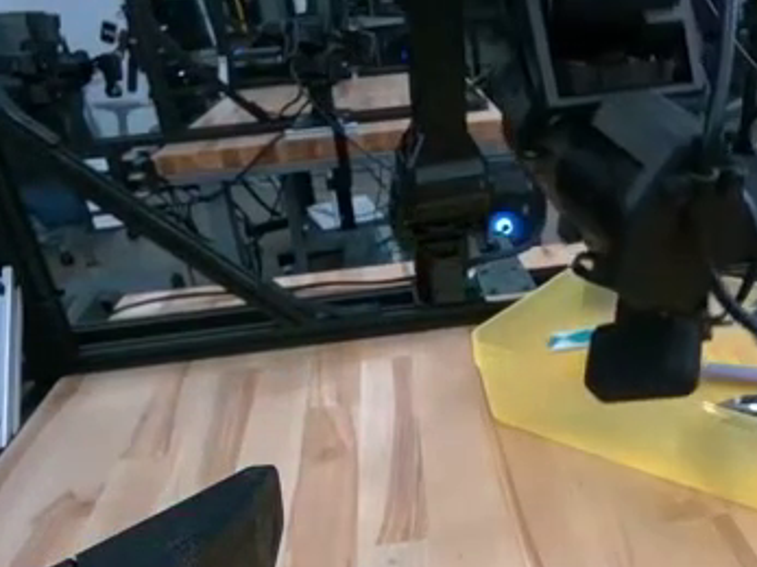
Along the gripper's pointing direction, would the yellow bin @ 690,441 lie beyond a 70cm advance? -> no
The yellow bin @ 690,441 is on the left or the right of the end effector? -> right
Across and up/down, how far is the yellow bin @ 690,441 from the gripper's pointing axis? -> right by 11.4cm, down by 12.5cm
